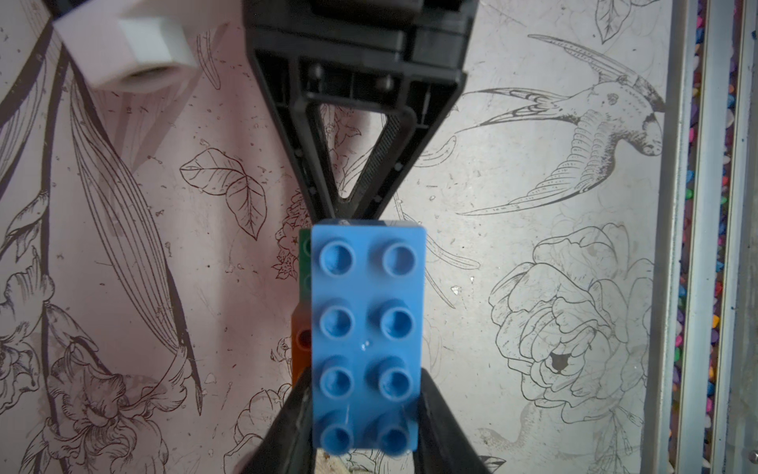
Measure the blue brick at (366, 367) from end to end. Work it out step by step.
Physical span ≈ 6.5 cm
Endpoints: (365, 448), (368, 221)
Span in pixels = sqrt((368 - 365)^2 + (448 - 221)^2) = 227 px
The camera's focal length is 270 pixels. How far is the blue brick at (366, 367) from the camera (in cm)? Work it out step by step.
Depth = focal length * physical span / span in pixels = 270 * 6.5 / 227 = 7.7 cm
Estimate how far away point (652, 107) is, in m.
0.20
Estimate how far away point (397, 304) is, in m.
0.08
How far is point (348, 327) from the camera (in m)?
0.08
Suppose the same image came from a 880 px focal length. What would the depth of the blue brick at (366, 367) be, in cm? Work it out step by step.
Depth = focal length * physical span / span in pixels = 880 * 6.5 / 227 = 25.2 cm
